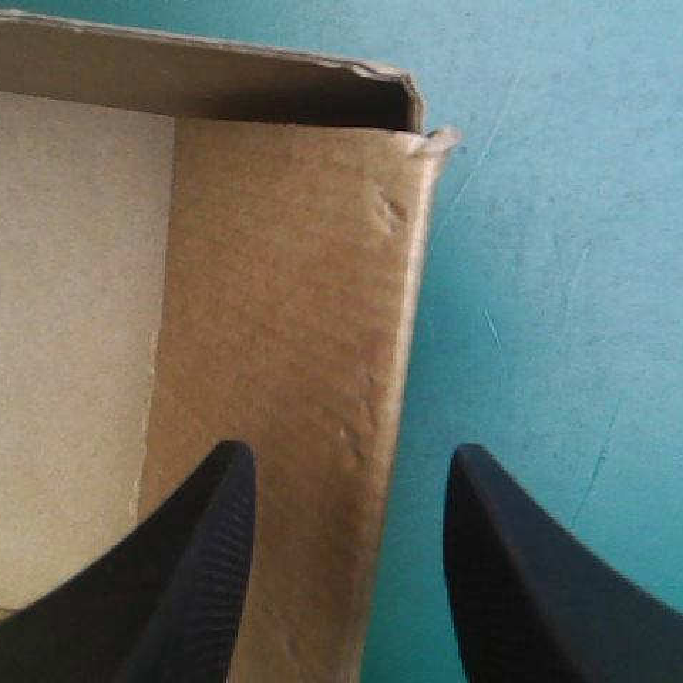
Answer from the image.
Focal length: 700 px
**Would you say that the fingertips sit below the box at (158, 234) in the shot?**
yes

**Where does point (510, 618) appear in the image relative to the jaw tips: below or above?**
below

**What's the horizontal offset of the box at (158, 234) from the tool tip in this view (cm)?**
left by 6.0 centimetres

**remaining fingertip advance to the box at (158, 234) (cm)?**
11.4 centimetres

